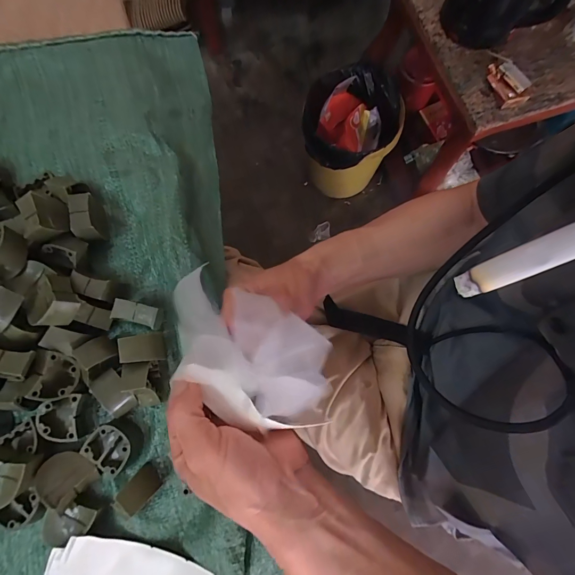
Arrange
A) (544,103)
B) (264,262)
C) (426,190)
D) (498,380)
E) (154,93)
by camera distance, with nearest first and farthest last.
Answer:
(498,380) → (154,93) → (544,103) → (426,190) → (264,262)

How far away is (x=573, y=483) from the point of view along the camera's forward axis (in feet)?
0.66

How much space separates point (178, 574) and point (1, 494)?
6.69 inches

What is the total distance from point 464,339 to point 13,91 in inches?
24.32

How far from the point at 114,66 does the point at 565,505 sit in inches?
23.46

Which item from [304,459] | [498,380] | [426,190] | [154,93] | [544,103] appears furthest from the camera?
[426,190]

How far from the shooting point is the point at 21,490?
30.5cm

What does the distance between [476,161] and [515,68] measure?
36.8 cm

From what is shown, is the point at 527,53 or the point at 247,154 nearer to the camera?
the point at 527,53

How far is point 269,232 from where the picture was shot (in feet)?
3.87

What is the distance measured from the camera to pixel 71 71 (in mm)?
414

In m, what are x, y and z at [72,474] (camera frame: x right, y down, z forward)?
(-0.202, 0.176, 0.319)

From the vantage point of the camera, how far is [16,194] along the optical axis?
377 mm

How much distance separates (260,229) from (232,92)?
1.979 feet

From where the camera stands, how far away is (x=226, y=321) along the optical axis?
262 millimetres

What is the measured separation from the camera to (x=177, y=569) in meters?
0.31

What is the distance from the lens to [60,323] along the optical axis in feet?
1.07

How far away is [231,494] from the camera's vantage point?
0.22 m

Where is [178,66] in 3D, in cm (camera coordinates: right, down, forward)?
(-14.6, -29.7, 45.6)

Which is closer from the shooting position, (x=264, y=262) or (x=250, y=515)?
(x=250, y=515)

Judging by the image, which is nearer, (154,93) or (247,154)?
(154,93)

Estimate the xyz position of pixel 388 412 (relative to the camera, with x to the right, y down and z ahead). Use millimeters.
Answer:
(124, 152, 414)

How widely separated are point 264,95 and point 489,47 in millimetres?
922
